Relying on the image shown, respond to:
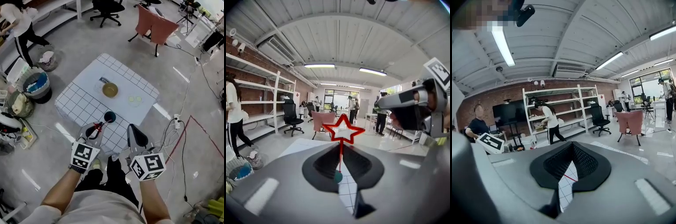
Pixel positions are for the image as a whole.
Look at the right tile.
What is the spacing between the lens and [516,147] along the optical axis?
204.5cm

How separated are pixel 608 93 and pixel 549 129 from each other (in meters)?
4.480

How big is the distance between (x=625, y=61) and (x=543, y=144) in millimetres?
4643

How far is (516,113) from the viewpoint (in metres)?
2.014

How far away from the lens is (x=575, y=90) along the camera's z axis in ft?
9.255

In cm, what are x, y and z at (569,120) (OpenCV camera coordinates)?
(23.5, 36.4, 265.9)

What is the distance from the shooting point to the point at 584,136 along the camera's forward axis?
224.1 cm

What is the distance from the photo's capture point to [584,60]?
2.093 meters

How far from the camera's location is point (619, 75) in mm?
3145

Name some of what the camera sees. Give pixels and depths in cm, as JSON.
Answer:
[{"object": "brick wall", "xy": [516, 97], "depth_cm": 237.8}]

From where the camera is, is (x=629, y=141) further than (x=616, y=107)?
No

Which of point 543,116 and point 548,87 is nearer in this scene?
point 543,116

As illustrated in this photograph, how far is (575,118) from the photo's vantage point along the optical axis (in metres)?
2.943

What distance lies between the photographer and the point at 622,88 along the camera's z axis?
3.935 metres

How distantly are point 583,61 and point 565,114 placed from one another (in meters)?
2.349

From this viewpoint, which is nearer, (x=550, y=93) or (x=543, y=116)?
(x=543, y=116)

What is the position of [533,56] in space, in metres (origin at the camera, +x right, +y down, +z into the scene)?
(-0.995, -1.676, 1.600)

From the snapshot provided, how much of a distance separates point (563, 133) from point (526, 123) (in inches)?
59.03
